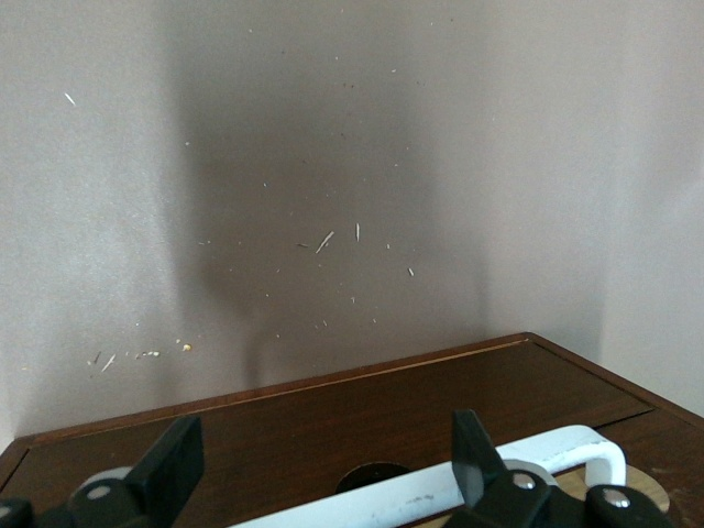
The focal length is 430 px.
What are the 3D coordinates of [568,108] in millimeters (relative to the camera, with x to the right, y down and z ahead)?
(154, -116, 306)

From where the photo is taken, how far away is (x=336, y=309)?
0.281 m

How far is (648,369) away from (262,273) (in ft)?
1.195

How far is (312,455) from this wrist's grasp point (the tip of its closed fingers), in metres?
0.056

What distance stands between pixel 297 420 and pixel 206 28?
0.719 ft

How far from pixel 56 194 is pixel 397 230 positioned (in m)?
0.194

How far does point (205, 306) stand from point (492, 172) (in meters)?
0.211

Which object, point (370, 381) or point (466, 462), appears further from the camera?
point (370, 381)

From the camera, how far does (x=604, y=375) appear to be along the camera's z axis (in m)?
0.270

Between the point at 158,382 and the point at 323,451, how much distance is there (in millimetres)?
112

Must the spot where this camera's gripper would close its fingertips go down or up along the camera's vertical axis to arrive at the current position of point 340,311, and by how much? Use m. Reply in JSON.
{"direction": "up", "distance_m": 0.034}

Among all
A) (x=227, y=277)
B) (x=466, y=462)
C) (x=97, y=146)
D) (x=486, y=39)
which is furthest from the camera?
(x=486, y=39)

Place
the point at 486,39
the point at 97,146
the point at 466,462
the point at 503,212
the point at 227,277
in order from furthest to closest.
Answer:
the point at 503,212, the point at 486,39, the point at 227,277, the point at 97,146, the point at 466,462

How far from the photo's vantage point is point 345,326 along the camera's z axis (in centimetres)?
28.5

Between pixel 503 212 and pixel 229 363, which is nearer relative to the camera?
pixel 229 363

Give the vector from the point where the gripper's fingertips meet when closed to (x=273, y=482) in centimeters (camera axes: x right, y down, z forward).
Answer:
(-2.7, 3.5, 3.0)

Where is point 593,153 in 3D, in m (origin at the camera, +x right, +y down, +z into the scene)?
(0.181, -0.088, 0.322)

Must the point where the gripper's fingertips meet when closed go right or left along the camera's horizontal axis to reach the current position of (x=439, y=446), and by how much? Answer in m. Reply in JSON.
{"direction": "right", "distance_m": 0.053}

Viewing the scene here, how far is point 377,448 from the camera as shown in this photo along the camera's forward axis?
0.215m

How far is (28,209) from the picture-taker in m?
0.215

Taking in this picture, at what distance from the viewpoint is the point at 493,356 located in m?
0.302

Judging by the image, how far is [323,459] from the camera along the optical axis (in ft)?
0.682

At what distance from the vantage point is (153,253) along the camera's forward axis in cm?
23.8

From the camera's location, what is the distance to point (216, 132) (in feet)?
0.775

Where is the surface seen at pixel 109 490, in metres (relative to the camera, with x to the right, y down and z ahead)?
(-0.062, 0.056, 0.106)

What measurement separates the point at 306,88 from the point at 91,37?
0.358 ft
